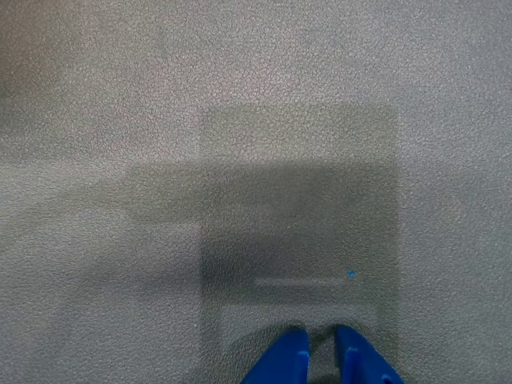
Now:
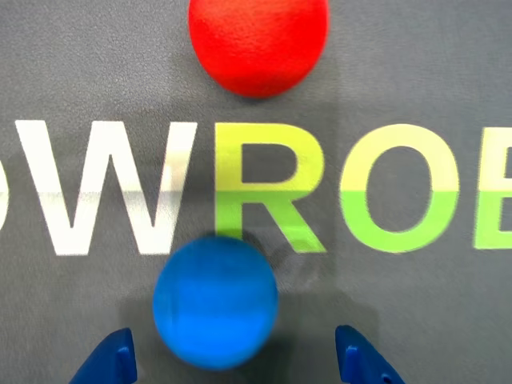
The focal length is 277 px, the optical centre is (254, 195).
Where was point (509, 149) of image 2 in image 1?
out of view
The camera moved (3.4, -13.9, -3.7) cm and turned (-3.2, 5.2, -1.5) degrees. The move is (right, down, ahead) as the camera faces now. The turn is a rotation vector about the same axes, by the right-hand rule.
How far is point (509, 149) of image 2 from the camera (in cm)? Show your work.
Match in image 1: out of view, so can't triangulate
Depth ≈ 10.3 cm
